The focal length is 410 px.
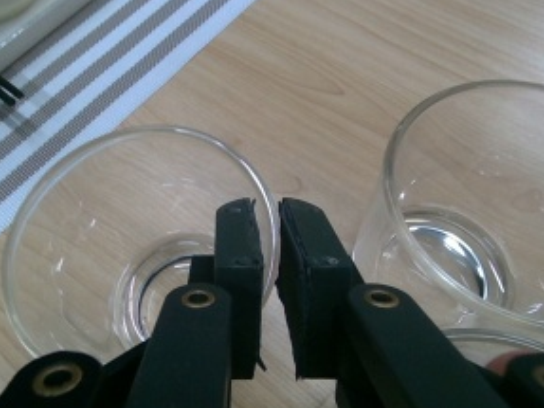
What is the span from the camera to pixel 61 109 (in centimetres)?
22.9

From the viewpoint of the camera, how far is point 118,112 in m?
0.228

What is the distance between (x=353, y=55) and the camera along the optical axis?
0.247 m

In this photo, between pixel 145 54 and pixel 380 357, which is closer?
pixel 380 357

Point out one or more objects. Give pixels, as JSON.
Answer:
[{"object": "clear empty glass", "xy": [137, 257]}]

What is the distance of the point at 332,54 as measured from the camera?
24.7 centimetres

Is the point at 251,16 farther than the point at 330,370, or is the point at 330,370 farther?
the point at 251,16

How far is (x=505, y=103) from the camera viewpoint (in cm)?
13.1

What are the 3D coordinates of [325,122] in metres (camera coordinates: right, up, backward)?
(0.028, 0.044, -0.225)

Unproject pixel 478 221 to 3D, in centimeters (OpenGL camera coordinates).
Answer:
(8.8, -0.7, -18.6)

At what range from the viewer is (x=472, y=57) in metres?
0.246

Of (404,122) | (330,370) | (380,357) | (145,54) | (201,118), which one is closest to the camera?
(380,357)

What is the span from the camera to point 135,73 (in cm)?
24.1

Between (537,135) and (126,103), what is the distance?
19.5 cm

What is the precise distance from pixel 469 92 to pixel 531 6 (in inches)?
7.42

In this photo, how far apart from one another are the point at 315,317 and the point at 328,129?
6.16 inches

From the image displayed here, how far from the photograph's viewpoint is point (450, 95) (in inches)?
4.97

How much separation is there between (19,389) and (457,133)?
135 mm
